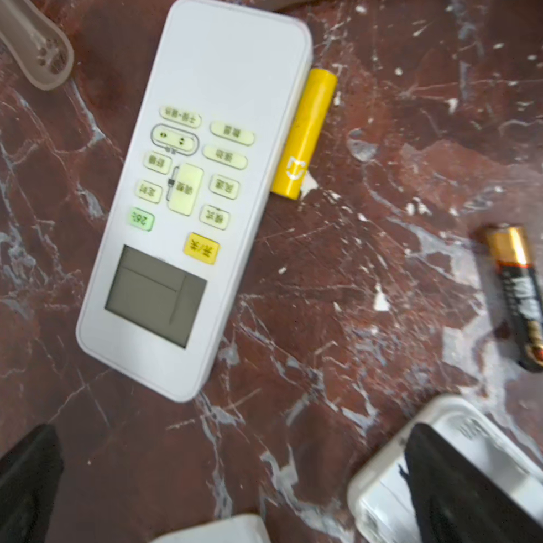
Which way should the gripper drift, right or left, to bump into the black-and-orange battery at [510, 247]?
right
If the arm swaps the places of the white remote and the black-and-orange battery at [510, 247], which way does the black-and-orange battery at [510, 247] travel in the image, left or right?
left
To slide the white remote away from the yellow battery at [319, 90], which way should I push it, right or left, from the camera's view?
left
